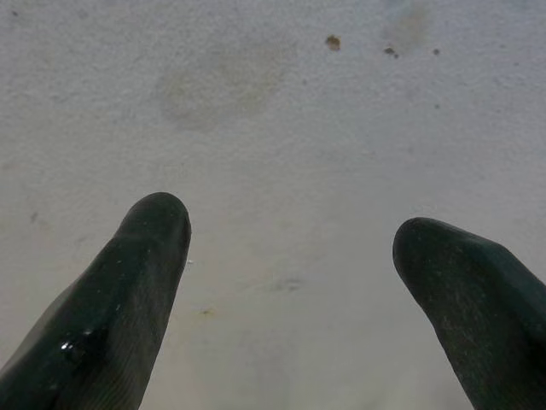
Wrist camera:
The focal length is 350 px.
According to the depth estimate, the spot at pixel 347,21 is 0.17 m from the camera.
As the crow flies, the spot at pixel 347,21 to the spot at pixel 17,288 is 0.27 m.
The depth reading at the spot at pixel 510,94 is 0.20 m.
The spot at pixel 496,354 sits 0.06 m from the camera.
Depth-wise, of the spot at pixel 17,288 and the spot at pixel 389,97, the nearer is the spot at pixel 389,97.
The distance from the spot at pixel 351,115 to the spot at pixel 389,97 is 0.02 m.
